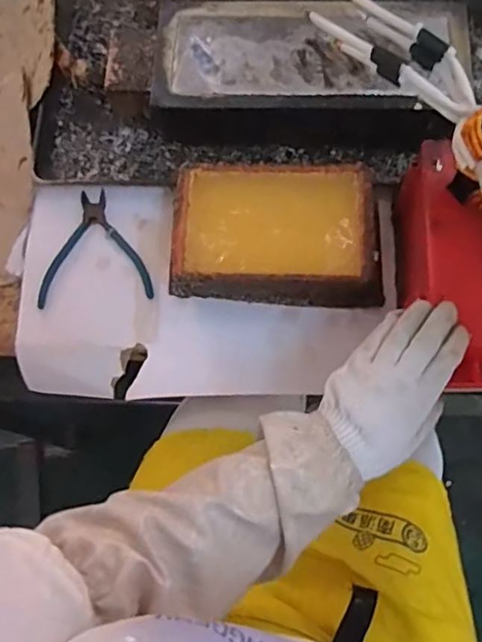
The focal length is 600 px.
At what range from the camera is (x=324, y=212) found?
1.992ft

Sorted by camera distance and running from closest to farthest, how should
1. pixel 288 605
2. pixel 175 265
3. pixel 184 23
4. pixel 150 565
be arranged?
pixel 150 565, pixel 288 605, pixel 175 265, pixel 184 23

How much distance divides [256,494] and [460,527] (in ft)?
3.363

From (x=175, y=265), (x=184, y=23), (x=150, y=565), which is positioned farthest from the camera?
(x=184, y=23)

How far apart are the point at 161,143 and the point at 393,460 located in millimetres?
460

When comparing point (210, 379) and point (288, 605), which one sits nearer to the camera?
point (288, 605)

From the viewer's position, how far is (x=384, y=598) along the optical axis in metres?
0.552

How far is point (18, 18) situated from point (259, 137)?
0.358 meters

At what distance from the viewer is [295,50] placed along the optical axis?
0.647 metres

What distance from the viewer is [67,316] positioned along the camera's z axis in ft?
2.183

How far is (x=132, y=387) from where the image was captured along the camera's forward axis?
635 millimetres

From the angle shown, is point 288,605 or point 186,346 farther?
point 186,346

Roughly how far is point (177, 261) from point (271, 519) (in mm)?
277

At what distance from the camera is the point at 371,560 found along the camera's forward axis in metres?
0.591

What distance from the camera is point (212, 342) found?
2.134ft

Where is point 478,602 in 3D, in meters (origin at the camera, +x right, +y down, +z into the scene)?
(0.496, 0.583, 1.221)

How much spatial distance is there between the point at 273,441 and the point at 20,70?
0.585m

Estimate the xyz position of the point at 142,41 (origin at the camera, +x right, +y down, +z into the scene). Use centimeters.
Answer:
(-10.9, -31.4, 67.6)

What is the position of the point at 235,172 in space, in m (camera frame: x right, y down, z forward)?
(-0.004, -0.158, 0.635)

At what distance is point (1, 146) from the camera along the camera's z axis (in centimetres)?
74.3

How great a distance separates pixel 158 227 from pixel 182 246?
9.3 centimetres

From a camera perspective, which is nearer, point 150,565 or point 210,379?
point 150,565

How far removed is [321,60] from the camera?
0.643m
